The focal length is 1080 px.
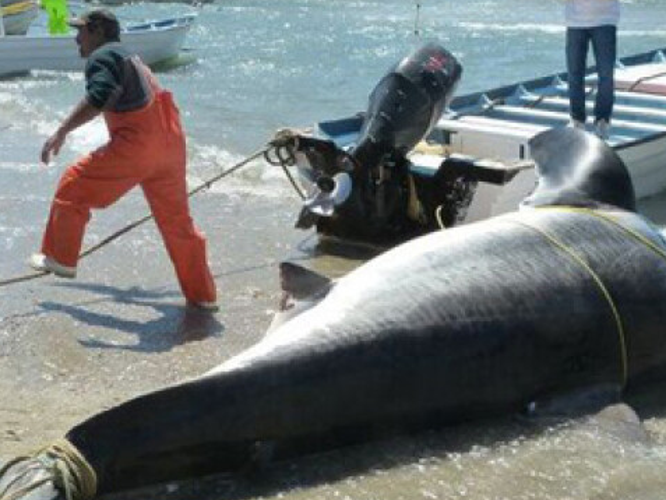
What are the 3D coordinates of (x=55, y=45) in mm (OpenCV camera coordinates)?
(-5610, -4121, 22666)

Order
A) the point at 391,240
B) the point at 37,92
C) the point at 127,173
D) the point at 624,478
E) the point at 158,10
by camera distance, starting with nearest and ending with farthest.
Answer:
the point at 624,478
the point at 127,173
the point at 391,240
the point at 37,92
the point at 158,10

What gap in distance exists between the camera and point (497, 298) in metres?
5.41

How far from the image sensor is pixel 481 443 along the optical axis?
17.1 ft

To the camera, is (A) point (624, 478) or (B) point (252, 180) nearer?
(A) point (624, 478)

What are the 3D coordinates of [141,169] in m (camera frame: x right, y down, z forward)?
(-1.21, -0.50, 7.02)

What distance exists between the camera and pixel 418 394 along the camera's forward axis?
5057mm

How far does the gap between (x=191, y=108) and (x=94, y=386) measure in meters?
13.8

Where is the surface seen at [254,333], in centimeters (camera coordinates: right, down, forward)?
(-51, 54, 706)

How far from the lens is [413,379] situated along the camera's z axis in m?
5.02

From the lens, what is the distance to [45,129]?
1605cm

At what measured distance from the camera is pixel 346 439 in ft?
16.1

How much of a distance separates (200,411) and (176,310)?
3131 millimetres

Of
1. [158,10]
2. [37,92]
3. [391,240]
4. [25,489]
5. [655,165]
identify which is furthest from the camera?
[158,10]

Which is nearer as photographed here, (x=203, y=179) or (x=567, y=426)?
(x=567, y=426)

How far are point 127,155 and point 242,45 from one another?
1051 inches

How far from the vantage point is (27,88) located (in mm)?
21482

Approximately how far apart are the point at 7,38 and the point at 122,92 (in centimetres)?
1641

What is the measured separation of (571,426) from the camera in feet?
17.6

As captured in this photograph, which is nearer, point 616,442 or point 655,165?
point 616,442

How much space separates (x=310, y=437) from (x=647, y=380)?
89.8 inches

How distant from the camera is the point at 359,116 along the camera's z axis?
10.6 m

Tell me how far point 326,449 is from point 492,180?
4216 mm
